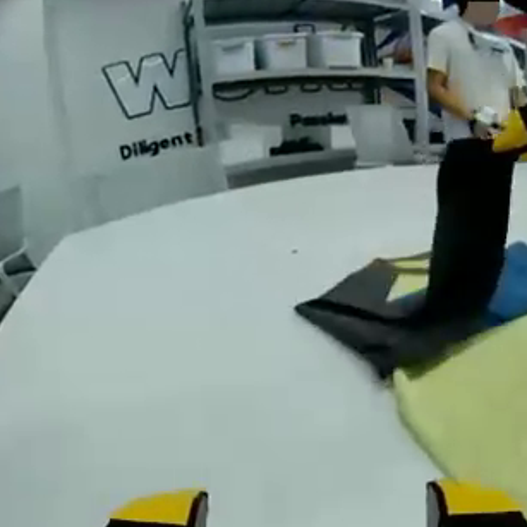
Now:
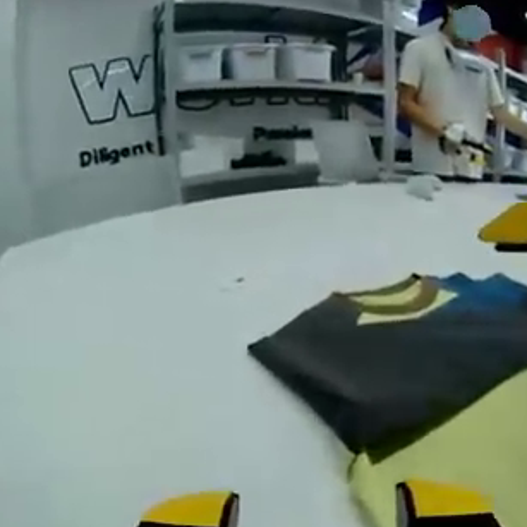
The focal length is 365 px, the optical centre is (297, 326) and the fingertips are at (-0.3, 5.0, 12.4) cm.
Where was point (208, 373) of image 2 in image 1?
[256, 342]
